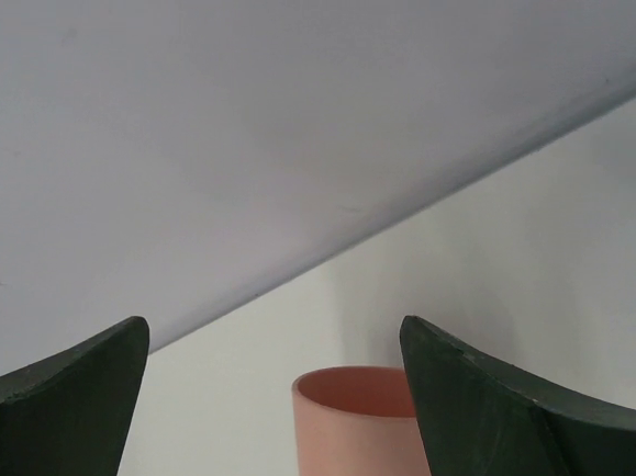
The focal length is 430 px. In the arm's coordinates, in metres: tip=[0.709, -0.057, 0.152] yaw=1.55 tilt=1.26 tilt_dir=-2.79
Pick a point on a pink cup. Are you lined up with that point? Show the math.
Pink cup: pixel (364, 466)
Spot straight below the gripper: (446, 339)
Offset right in the picture ≈ 0.008 m (as if seen from straight overhead; perspective puts the point's pixel left of the landing spot)
Offset up in the picture ≈ -0.050 m
Picture right, in the arm's axes = (cos(yaw), sin(yaw)) = (cos(1.55), sin(1.55)) = (0.021, 1.000)
Picture up, in the arm's axes = (-sin(yaw), cos(yaw)) = (-1.000, 0.021)
Move = offset right × picture right + offset up × picture up = 0.008 × (0.021, 1.000) + (-0.050) × (-1.000, 0.021) = (0.050, 0.007) m
Target = tip + move = (0.709, -0.057) + (0.050, 0.007) = (0.759, -0.050) m
Length of the move = √(0.050² + 0.007²) = 0.050 m
Lined up (within 0.02 m)? 0.050 ≥ 0.02, so no
